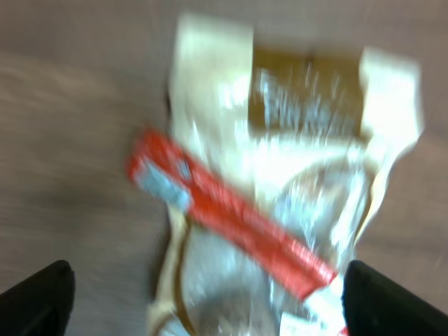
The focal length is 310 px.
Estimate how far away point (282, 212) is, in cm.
17.9
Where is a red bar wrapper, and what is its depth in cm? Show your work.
Position in the image: (167, 174)
Edge pixels: (135, 149), (323, 286)
Size in the image = sqrt((323 - 135)**2 + (286 - 149)**2) = 233 px
Physical size ~ 13.8 cm
Depth = focal length * physical size / size in the image = 310 * 13.8 / 233 = 18.4 cm
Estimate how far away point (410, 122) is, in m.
0.207
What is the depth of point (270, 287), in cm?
17.8
